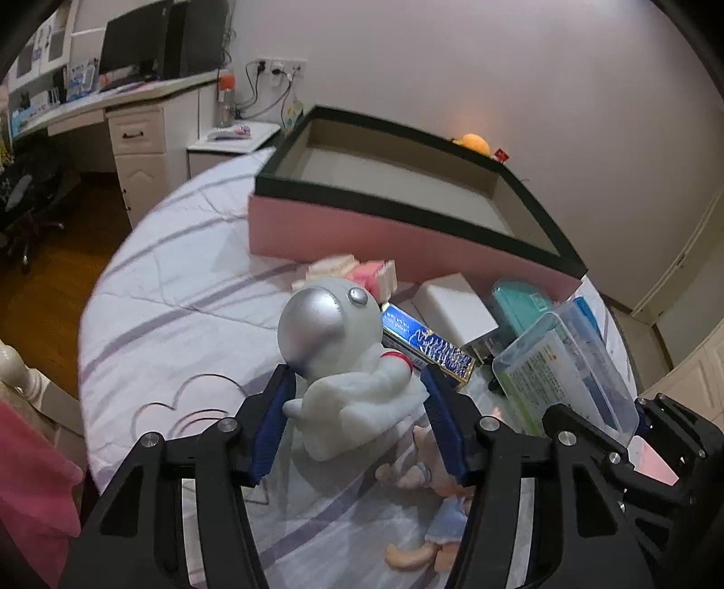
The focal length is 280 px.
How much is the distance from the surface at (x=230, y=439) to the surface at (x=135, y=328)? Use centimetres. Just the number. 10.6
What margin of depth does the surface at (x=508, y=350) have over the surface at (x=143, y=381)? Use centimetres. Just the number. 3.7
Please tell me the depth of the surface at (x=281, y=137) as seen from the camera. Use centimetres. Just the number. 108.9
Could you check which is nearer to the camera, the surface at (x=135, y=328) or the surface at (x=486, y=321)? surface at (x=135, y=328)
